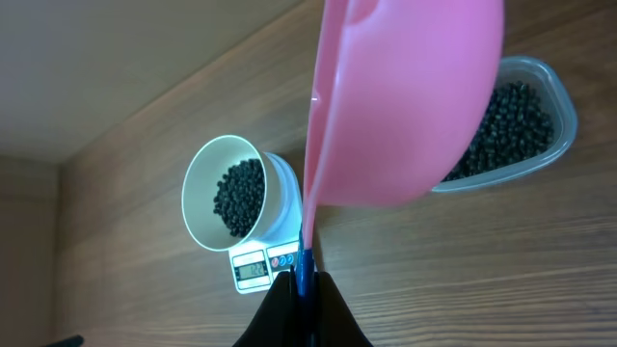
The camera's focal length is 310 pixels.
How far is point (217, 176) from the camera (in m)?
0.523
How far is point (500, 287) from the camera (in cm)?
34.7
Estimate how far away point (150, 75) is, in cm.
67.1
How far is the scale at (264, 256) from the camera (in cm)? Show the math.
True span ≈ 20.6 cm
Edges: (249, 292), (294, 173)
Span in pixels = √((294 − 249)² + (292 − 173)²) = 127 px
Distance = focal length × true span / span in pixels = 310 × 20.6 / 127 = 50.3 cm
